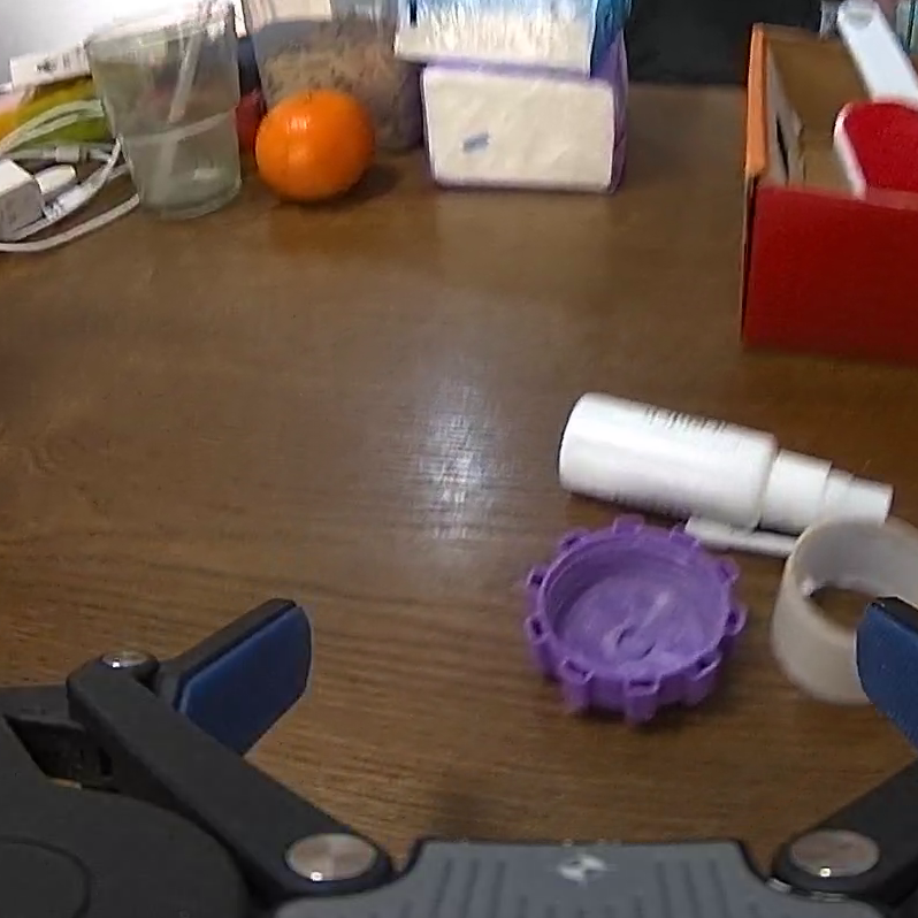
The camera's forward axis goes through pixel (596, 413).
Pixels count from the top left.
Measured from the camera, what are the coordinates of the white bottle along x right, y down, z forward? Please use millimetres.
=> [15, 17, 243]
